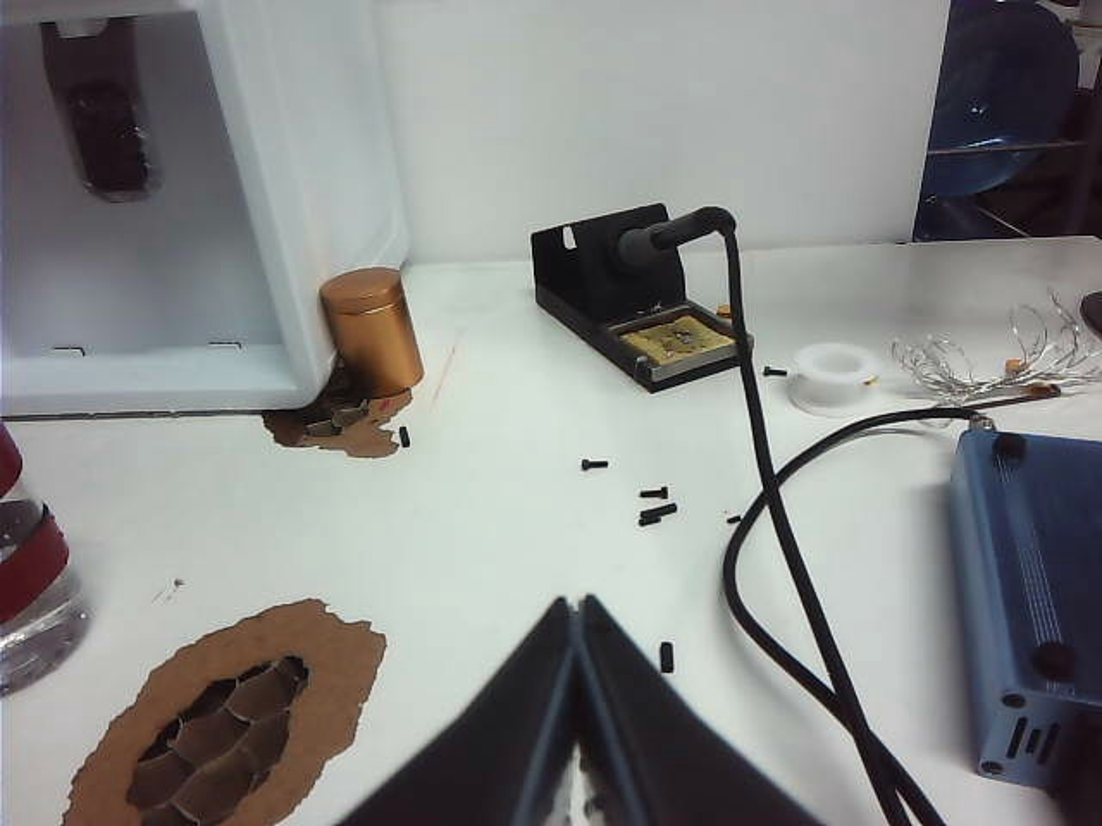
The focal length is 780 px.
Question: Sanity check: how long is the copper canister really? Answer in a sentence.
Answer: At full length, the copper canister measures close to 7.7 centimeters.

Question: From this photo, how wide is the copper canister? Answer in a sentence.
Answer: The estimated width of the copper canister is 4.5 centimeters.

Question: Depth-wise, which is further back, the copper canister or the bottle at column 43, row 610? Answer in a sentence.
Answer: Comparing the bottle at column 43, row 610 and the copper canister, the more distant object is the copper canister.

